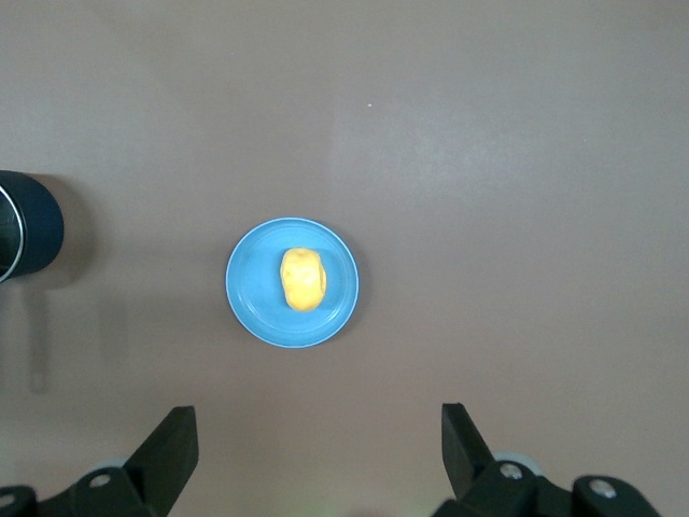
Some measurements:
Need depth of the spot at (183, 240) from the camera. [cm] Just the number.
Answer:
63.8
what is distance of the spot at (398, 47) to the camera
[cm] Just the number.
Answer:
58.2
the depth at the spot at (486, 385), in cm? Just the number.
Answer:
65.8
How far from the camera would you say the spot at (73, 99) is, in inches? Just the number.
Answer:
24.0
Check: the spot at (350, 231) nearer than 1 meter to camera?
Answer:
Yes.
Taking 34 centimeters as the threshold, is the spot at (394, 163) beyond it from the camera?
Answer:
Yes.
